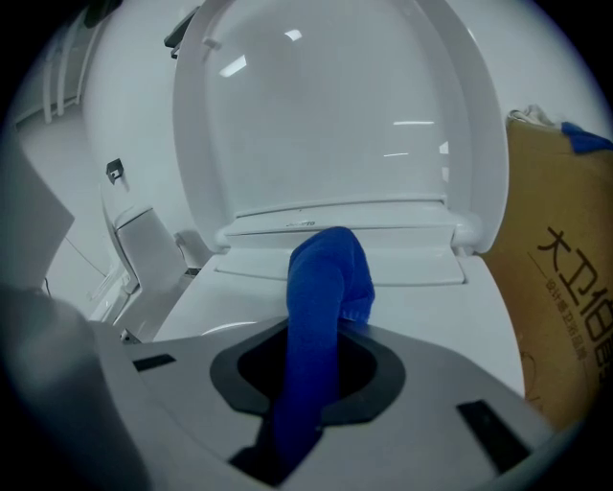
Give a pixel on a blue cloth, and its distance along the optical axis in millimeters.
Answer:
(326, 287), 83 millimeters

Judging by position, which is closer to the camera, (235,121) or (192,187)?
(235,121)

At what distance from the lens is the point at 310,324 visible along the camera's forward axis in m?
0.075

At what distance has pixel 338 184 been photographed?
6.35 inches

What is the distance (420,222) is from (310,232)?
11.2 cm

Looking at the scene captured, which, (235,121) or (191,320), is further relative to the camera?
(235,121)

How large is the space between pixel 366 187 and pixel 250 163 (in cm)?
15.9

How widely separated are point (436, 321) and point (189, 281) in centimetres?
89.8

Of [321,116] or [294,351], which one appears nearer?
[294,351]

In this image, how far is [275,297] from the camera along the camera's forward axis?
5.47 inches

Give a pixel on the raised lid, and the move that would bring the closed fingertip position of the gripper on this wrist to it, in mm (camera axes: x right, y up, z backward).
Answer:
[335, 115], offset (35, 195, -18)

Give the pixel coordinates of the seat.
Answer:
(461, 308)

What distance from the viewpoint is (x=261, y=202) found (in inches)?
8.09

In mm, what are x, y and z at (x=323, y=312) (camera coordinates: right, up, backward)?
(8, -38, -78)

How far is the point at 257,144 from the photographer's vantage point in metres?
0.165

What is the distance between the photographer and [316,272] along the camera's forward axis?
86 mm

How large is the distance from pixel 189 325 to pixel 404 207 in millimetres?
280

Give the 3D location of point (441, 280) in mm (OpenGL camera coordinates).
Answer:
(115, -30, -99)

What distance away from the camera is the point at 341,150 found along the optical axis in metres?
0.142

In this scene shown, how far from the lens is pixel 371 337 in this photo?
69mm
